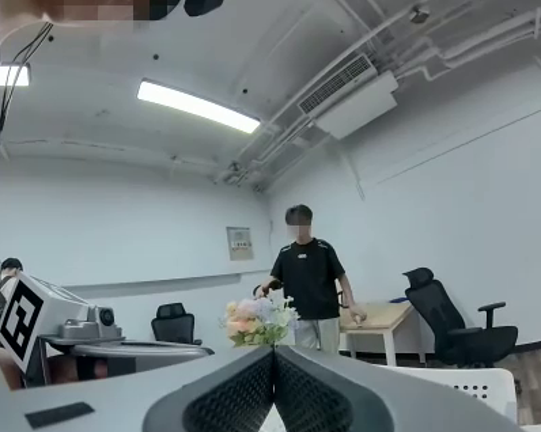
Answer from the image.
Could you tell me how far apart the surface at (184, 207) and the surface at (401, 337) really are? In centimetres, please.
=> 337.4
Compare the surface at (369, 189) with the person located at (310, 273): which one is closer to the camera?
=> person located at (310, 273)
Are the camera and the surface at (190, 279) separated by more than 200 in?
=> nope
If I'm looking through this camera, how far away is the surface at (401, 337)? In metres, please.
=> 1.880
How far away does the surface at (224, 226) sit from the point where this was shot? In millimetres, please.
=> 3240
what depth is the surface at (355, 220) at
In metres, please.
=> 2.597
